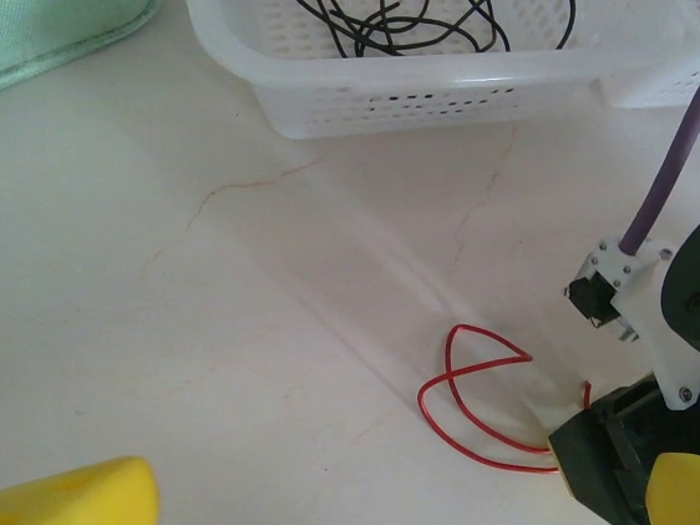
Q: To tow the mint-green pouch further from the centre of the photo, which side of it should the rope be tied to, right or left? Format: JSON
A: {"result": "left"}
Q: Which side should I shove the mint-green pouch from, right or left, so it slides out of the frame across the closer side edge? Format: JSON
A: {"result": "right"}
